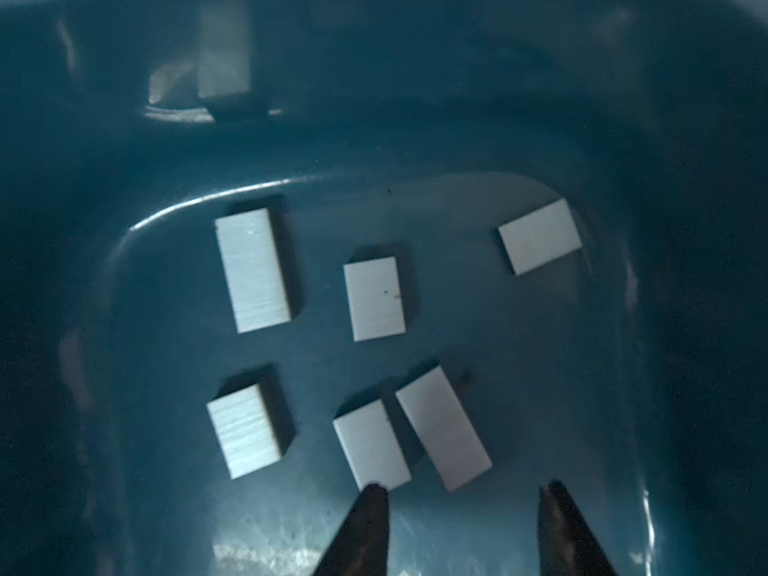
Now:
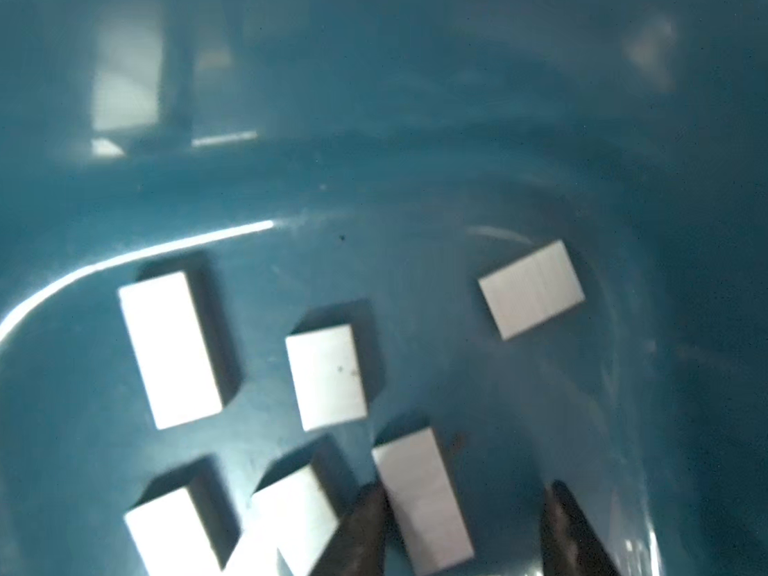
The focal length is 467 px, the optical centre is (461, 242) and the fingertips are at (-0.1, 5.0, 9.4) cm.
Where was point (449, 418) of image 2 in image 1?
[470, 342]
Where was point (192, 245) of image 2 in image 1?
[272, 188]
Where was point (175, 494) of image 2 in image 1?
[246, 391]
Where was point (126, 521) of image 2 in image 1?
[207, 410]
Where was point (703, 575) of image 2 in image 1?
[676, 483]
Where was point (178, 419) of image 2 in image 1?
[255, 327]
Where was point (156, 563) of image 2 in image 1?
[229, 445]
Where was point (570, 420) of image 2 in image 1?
[569, 347]
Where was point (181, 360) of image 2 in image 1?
[259, 282]
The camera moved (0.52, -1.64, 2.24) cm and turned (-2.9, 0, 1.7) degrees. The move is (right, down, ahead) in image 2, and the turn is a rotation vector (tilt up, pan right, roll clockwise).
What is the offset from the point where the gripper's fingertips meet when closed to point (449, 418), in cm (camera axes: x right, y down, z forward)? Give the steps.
Match in image 1: (470, 342)
Lens distortion: small
With the camera's turn undone = (470, 342) rotated by (2.9, 0, -1.7) degrees = (473, 317)
Shift in y = 317 - 418 = -101 px
Pixels from centre = 317 - 242 = 75 px
Depth = (focal length × move down - pixels from centre × move ahead) / shift = (467 × (-1.64) - 75 × 2.24) / (-101) = (-765.88 - 168) / (-101) = -933.88 / (-101) = 9.2 cm
Right of the camera ≈ -0.3 cm
Down from the camera ≈ 3.2 cm
From the fingertips = (right, down, depth) - fingertips = (-0.3, 3.2, 9.2) - (-0.1, 5.0, 9.4) = (-0.2, -1.8, -0.2) cm
Between the fingers? maybe
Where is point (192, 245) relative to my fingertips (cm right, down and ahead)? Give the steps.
Match in image 1: (272, 188)
Lens distortion: small
With the camera's turn undone = (272, 188) rotated by (2.9, 0, -1.7) degrees = (269, 170)
Shift in x = 269 - 192 = 77 px
Pixels from centre = 269 - 461 = -192 px
Depth = (focal length × move right - pixels from centre × move ahead) / shift = (467 × 0.52 - (-192) × 2.24) / 77 = (242.84 - (-430.08)) / 77 = 672.92 / 77 = 8.7 cm
Right of the camera = (x - centre x) × depth / focal length = (192 - 461) × 8.7 / 467 = -5.0 cm
Down from the camera = (y - centre y) × depth / focal length = (245 - 242) × 8.7 / 467 = 0.1 cm
From the fingertips = (right, down, depth) - fingertips = (-5.0, 0.1, 8.7) - (-0.1, 5.0, 9.4) = (-4.9, -4.9, -0.7) cm
Between the fingers? no
